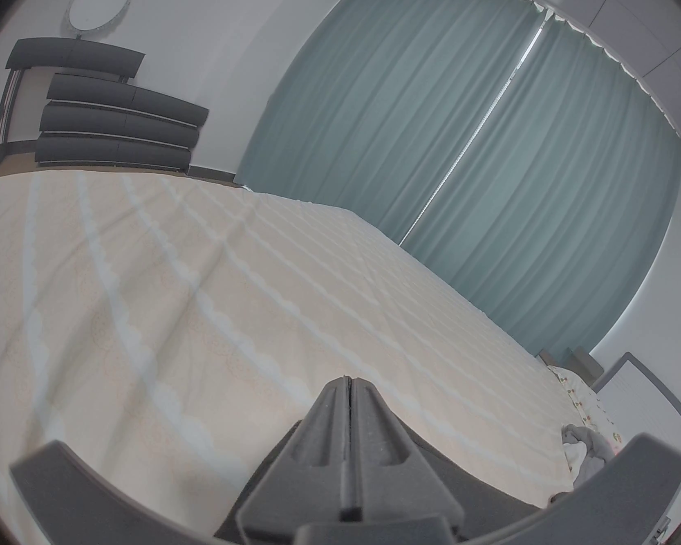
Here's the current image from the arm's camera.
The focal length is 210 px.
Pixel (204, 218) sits 28.6 cm from the camera.
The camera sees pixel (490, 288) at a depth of 116.1 cm.
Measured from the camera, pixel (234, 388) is 12.9 cm away.
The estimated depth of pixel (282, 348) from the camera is 18.2 cm.
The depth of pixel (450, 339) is 40.3 cm.
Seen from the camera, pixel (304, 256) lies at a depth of 36.2 cm.
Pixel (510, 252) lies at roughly 107.1 cm from the camera.
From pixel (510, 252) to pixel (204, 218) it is 147.5 cm.
